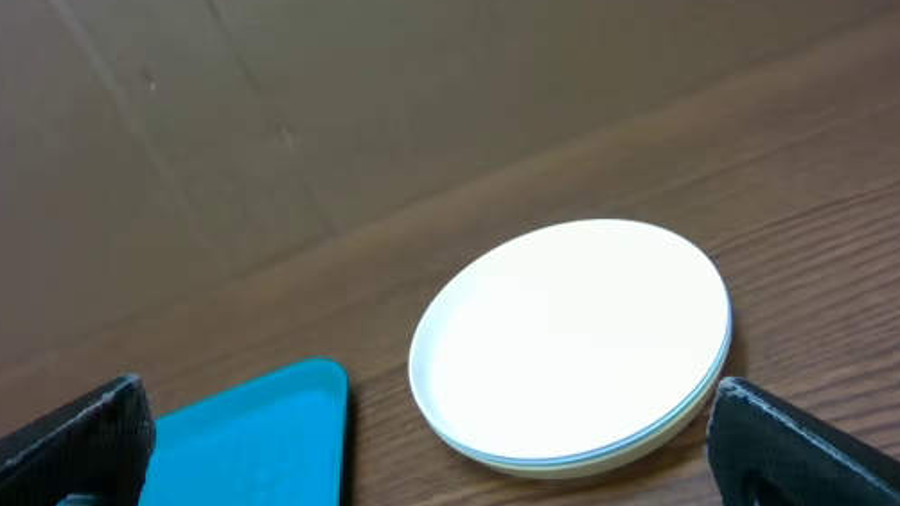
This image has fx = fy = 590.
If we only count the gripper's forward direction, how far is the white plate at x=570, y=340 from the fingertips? 20.9 cm
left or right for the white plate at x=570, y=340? right
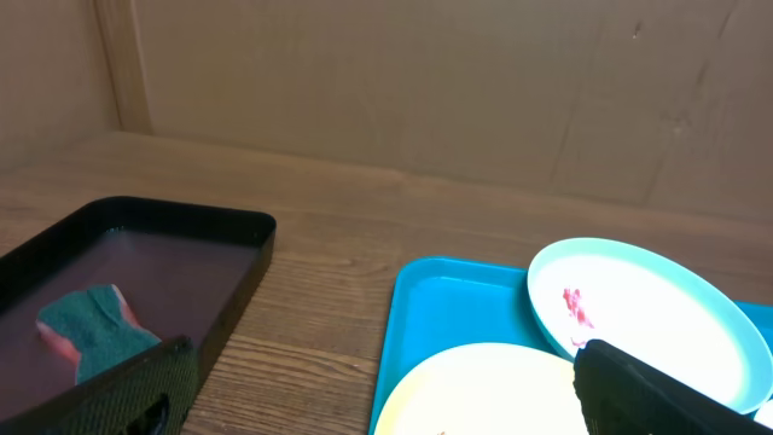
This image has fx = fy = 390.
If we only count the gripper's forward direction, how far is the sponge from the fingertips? 13.4 cm
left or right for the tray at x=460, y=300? right
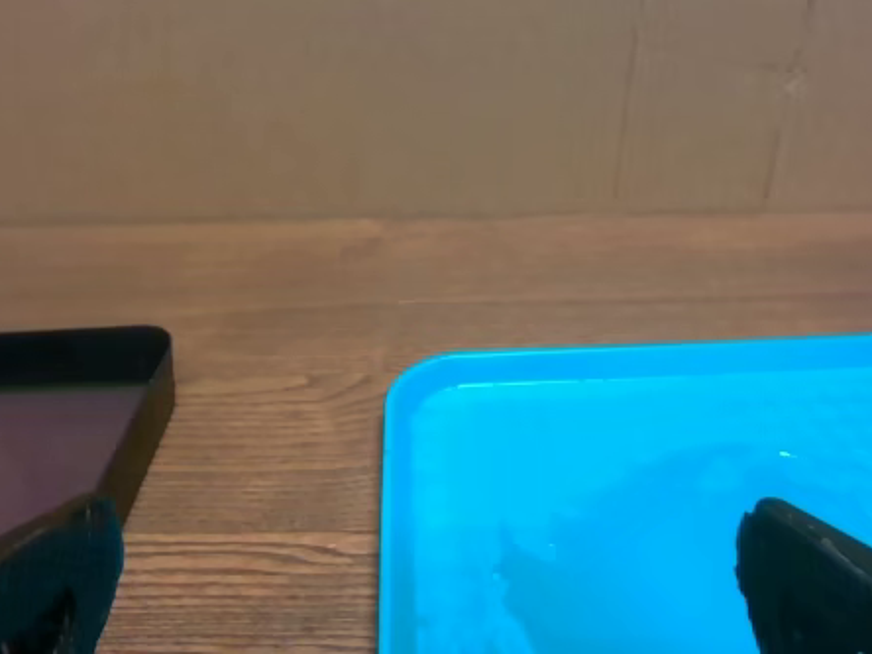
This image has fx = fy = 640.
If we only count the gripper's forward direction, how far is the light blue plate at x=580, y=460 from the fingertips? 19.0 cm
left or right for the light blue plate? right
